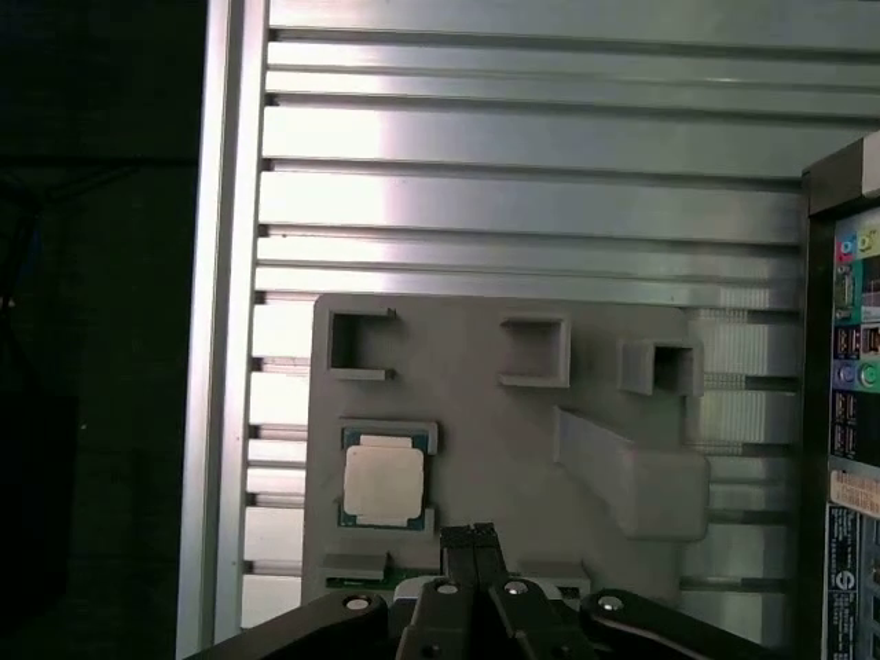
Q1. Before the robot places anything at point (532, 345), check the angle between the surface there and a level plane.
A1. 1 deg

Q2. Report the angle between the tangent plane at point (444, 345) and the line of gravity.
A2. 89 deg

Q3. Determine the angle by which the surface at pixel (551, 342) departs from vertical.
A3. 4 deg

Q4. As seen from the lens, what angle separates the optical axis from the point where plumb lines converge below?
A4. 2 deg

